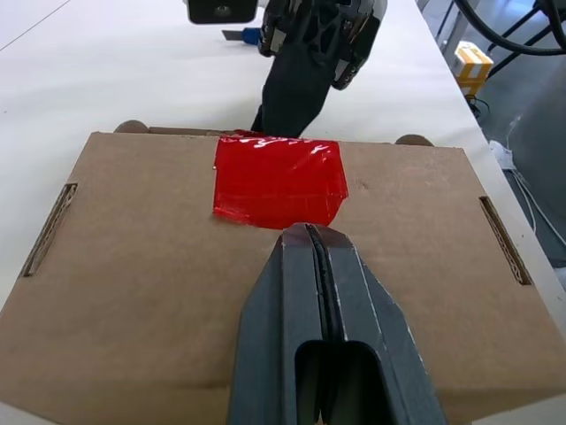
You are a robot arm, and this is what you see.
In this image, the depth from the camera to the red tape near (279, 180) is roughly 11.9 cm.
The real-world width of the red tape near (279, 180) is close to 4.5 cm.
